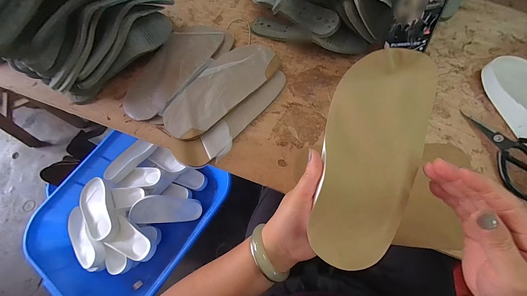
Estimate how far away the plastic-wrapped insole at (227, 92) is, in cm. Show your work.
Endpoints: (167, 131), (268, 48)
True size ≈ 24.9 cm
Apparent size = √((268 - 167)² + (131 - 48)²) = 131 px
Focal length ≈ 230 px
Distance from the camera = focal length · true size / apparent size = 230 · 24.9 / 131 = 43.7 cm
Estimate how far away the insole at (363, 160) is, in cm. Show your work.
Endpoints: (393, 48), (346, 270)
True size ≈ 23.7 cm
Apparent size = √((393 - 346)² + (270 - 48)²) = 227 px
Distance from the camera = focal length · true size / apparent size = 230 · 23.7 / 227 = 24.0 cm
